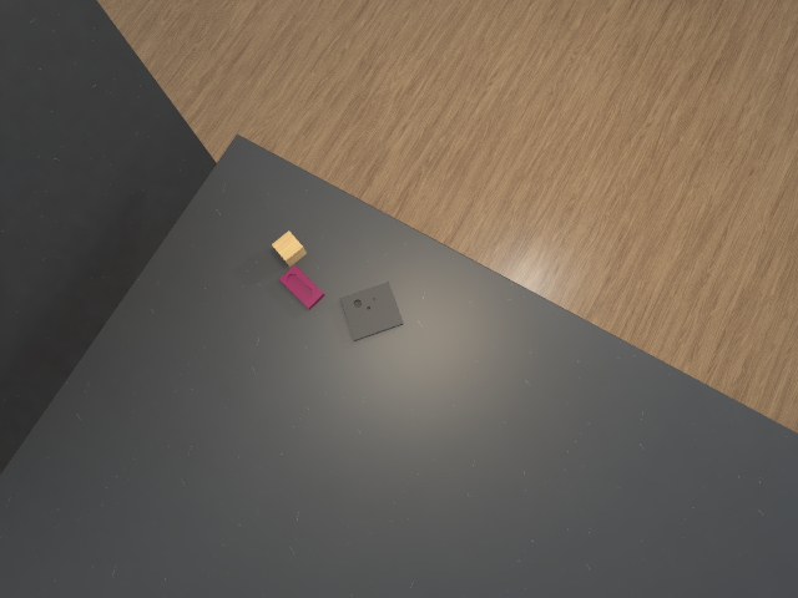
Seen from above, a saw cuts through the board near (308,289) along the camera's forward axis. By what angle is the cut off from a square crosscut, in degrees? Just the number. 44
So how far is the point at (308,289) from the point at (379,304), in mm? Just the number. 112
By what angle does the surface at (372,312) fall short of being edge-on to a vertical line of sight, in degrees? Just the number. 88
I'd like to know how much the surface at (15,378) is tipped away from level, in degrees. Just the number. 90
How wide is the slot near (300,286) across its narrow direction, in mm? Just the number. 17
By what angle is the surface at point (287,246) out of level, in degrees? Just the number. 0
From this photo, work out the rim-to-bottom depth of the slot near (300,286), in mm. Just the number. 5
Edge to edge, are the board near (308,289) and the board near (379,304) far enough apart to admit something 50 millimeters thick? no
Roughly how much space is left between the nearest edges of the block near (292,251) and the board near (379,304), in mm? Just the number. 92
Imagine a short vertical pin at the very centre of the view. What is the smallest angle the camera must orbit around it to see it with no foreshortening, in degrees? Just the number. 78
